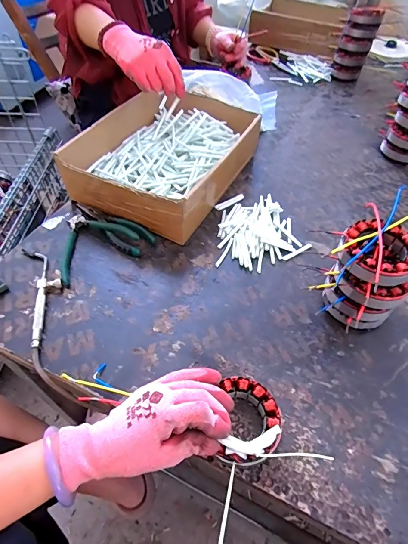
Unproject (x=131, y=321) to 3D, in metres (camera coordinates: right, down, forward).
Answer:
(-0.098, 0.067, 0.457)

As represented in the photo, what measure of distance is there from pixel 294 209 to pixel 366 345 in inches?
10.67

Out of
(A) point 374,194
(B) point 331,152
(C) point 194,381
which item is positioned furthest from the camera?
(B) point 331,152

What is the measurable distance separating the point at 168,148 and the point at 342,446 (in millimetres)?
575

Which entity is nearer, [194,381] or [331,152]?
[194,381]

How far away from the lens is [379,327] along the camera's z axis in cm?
46.1

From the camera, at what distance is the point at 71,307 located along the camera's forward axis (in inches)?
18.31

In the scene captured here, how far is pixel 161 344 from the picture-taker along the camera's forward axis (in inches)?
17.11

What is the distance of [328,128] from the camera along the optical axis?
2.647 ft

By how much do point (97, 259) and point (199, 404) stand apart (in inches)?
11.88

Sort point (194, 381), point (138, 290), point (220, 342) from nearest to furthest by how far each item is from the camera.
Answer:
point (194, 381) → point (220, 342) → point (138, 290)

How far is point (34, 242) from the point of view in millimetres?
531

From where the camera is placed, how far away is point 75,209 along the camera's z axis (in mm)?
579

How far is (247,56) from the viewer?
1019 mm

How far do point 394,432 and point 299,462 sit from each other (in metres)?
0.12

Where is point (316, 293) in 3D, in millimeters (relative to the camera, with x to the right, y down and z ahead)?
(164, 32, 494)

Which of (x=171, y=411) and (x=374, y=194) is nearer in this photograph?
(x=171, y=411)

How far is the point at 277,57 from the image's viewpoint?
3.357ft

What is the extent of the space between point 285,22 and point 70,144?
0.85 metres

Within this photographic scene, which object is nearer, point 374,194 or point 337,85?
point 374,194

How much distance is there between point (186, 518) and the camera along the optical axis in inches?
30.83

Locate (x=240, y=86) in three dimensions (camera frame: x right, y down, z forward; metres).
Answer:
(0.070, -0.354, 0.647)

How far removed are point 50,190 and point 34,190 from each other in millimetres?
94
